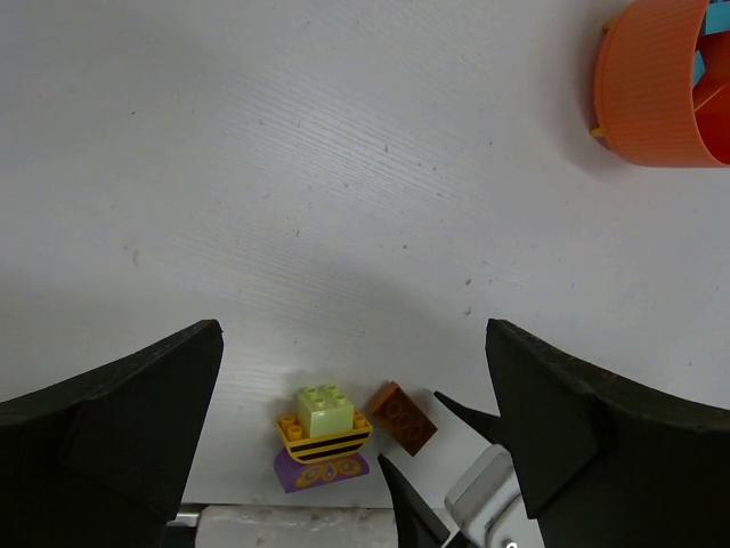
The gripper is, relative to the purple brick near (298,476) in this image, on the right.
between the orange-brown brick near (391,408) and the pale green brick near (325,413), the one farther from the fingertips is the orange-brown brick.
